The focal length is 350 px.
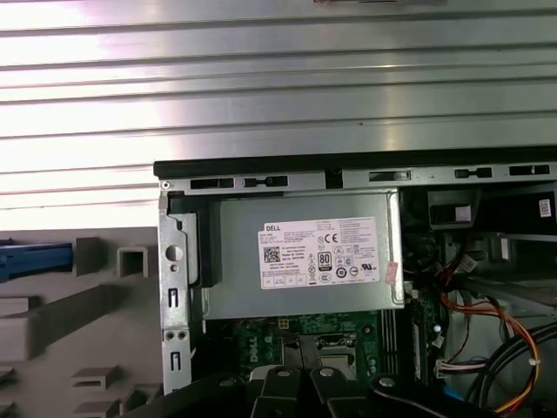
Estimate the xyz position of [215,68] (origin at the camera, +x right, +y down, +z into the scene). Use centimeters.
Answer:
(-7.1, -16.3, 38.5)

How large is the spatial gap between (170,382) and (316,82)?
32.7cm

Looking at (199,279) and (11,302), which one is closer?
(199,279)

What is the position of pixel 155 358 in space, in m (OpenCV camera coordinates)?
(-0.132, 0.155, 0.366)

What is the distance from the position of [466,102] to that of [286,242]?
30.5cm

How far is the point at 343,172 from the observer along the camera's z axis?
0.215m

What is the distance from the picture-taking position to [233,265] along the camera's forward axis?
0.221 meters

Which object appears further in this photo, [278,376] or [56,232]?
[56,232]

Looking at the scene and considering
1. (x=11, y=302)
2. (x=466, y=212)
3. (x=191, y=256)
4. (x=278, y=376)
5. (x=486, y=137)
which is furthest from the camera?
(x=486, y=137)

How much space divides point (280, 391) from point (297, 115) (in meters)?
0.330

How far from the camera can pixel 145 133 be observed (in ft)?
1.251

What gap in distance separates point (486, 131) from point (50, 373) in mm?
549

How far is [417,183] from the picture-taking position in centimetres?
21.7

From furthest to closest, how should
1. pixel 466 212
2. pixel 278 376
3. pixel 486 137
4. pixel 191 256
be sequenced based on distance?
pixel 486 137 → pixel 466 212 → pixel 191 256 → pixel 278 376

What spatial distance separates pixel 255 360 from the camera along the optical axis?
1.169ft

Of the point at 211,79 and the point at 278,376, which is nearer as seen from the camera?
the point at 278,376

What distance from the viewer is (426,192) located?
22.9cm

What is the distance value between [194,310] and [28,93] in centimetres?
34.0

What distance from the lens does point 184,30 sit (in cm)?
38.5

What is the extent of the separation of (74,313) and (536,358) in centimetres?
39.1

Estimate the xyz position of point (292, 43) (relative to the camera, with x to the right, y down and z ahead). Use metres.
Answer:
(0.016, -0.191, 0.387)

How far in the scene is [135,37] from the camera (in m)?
0.384

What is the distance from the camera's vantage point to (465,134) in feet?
1.275
